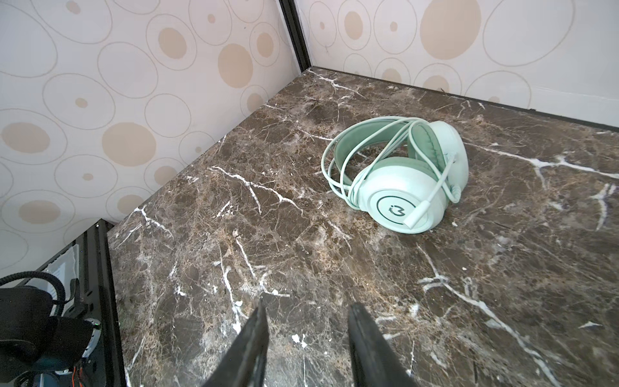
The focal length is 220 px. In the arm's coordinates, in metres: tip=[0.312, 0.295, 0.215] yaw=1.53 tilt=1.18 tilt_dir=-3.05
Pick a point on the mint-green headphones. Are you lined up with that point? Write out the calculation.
Mint-green headphones: at (401, 187)
Where the gripper would land if it went straight down: (360, 357)
Gap right in the picture ~ 0.078 m
Gap up in the picture ~ 0.137 m
Picture right, in the arm's axes = (cos(yaw), sin(yaw)) = (cos(1.53), sin(1.53)) = (0.041, 0.999)
Picture up, in the arm's axes = (-sin(yaw), cos(yaw)) = (-0.999, 0.041)
Move = gap right * picture right + gap up * picture up = 0.078 * (0.041, 0.999) + 0.137 * (-0.999, 0.041) = (-0.134, 0.084) m
Goal = tip + move = (0.312, 0.295) + (-0.134, 0.084) = (0.178, 0.379) m
Length of the move = sqrt((-0.134)**2 + 0.084**2) = 0.158 m
Lined up (within 0.02 m)? 0.158 >= 0.02, so no
